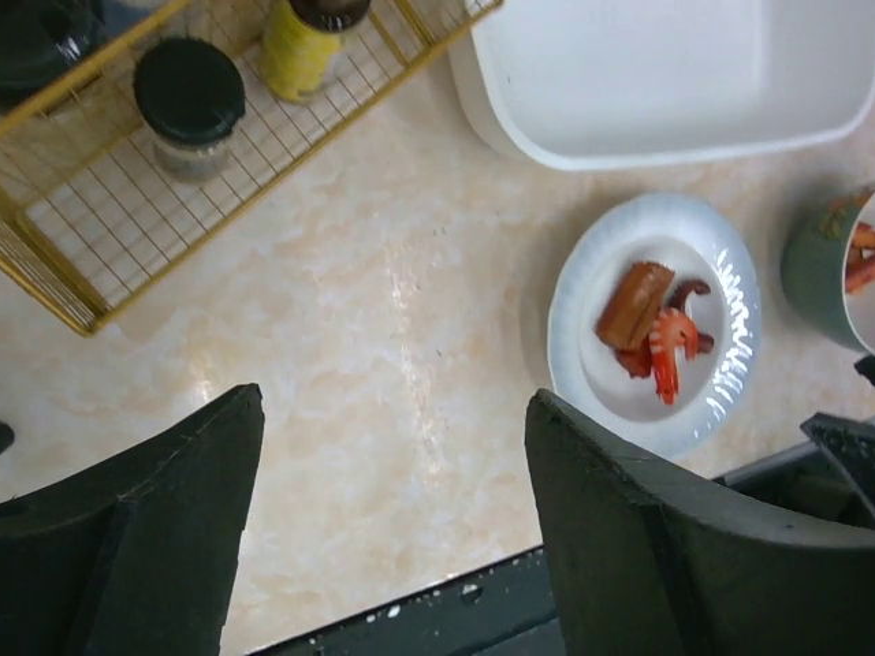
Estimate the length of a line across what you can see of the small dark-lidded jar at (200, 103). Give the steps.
True span ≈ 3.9 cm
Opposite edges: (147, 122), (243, 89)
Span in the image = √((243 − 147)² + (122 − 89)²) = 102 px
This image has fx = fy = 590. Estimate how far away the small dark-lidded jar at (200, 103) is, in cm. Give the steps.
Distance from the camera = focal length × true span / span in the image = 590 × 3.9 / 102 = 22.6 cm
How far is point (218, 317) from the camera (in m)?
0.376
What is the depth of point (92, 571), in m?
0.068
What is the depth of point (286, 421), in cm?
39.9
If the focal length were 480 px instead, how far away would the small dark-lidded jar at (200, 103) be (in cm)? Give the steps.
Distance from the camera = focal length × true span / span in the image = 480 × 3.9 / 102 = 18.4 cm
